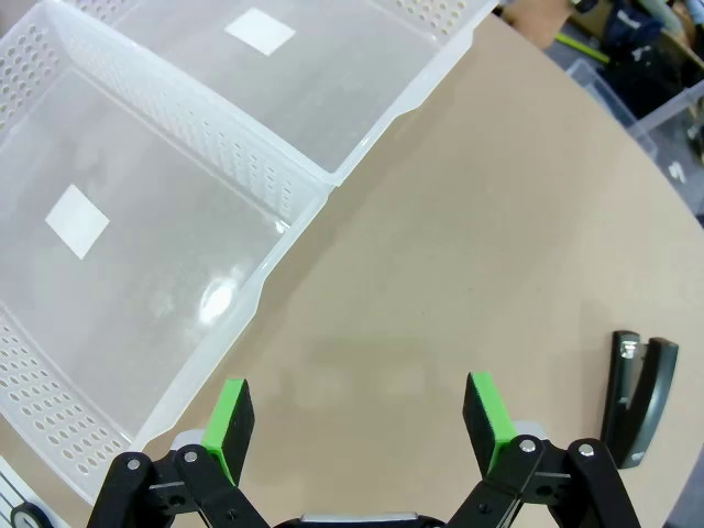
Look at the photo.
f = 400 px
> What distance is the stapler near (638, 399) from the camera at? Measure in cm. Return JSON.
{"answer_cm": 24.9}
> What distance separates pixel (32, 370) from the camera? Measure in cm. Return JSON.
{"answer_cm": 19.9}
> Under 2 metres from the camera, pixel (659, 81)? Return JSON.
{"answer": true}
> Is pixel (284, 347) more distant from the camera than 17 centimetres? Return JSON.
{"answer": true}
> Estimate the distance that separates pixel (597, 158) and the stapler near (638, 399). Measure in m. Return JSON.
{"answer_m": 0.220}
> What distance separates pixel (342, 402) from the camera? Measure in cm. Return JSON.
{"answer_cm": 25.5}
